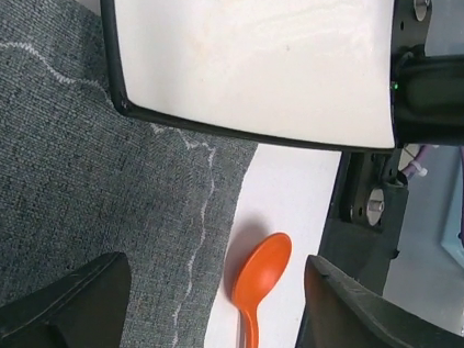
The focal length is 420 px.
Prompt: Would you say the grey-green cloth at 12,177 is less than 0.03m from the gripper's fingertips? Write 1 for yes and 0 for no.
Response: 0

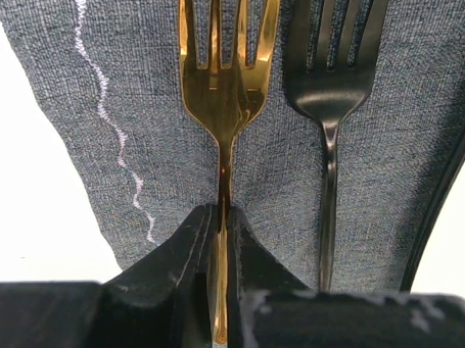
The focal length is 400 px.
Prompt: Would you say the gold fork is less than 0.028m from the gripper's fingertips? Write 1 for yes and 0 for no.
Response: 0

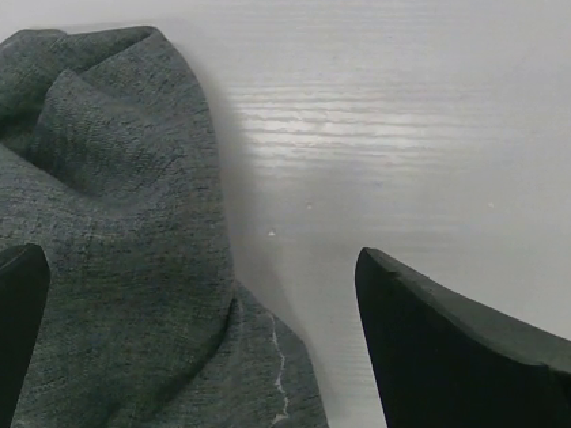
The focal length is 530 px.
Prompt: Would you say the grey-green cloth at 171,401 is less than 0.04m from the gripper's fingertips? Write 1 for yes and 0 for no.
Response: 0

